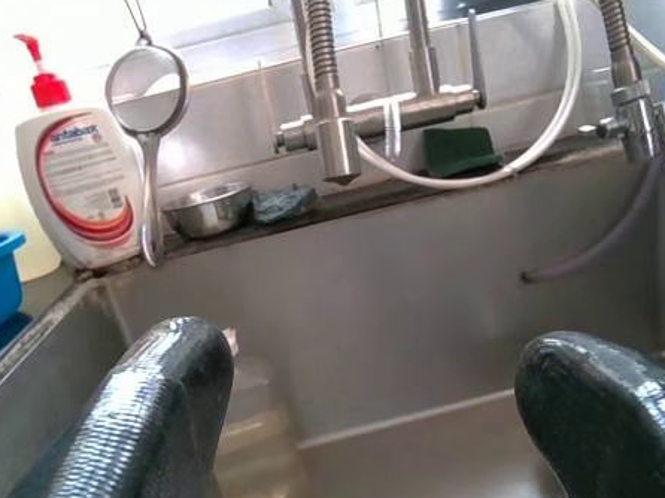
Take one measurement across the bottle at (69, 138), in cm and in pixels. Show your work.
Real size ≈ 18.8 cm
Edge pixels: (38, 43), (111, 263)
Apparent size = √((111 - 38)² + (263 - 43)²) = 232 px
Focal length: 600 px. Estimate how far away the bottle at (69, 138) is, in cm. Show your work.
Distance from the camera = focal length · real size / apparent size = 600 · 18.8 / 232 = 48.6 cm
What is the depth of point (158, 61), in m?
0.524
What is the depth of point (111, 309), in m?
0.523
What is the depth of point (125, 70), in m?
0.526
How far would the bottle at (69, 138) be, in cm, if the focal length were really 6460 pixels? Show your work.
Distance from the camera = focal length · real size / apparent size = 6460 · 18.8 / 232 = 523.5 cm
